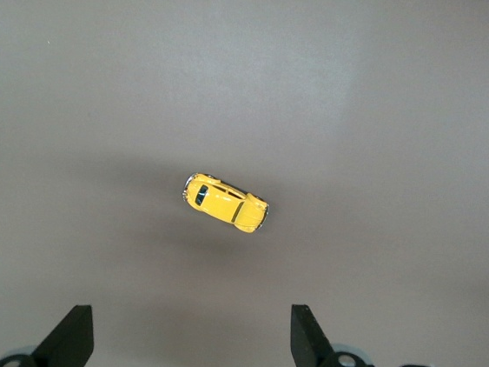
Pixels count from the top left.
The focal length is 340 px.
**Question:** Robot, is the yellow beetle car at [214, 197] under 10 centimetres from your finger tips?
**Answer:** no

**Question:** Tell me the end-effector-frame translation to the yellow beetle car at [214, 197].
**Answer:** 1.0 centimetres right, 2.5 centimetres up, 24.5 centimetres forward

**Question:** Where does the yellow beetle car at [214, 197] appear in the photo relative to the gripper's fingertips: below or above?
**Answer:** above

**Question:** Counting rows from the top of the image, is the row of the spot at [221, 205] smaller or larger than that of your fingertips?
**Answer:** smaller

